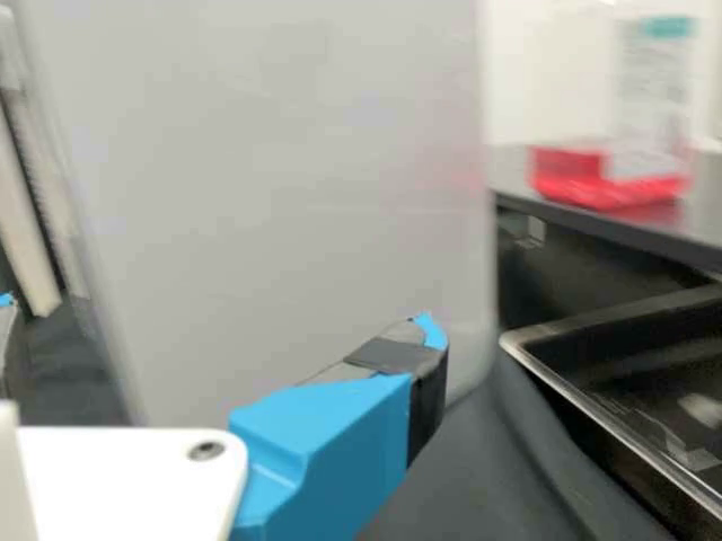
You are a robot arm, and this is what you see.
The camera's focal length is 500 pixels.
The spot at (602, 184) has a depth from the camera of 293 mm.
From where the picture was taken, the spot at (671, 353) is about 406 mm away.
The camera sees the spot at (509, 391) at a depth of 339 mm.
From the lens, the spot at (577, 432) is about 312 mm away.
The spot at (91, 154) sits 227 mm from the camera.
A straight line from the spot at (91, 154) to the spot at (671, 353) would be 424 mm long.
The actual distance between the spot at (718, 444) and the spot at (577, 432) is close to 87 mm.
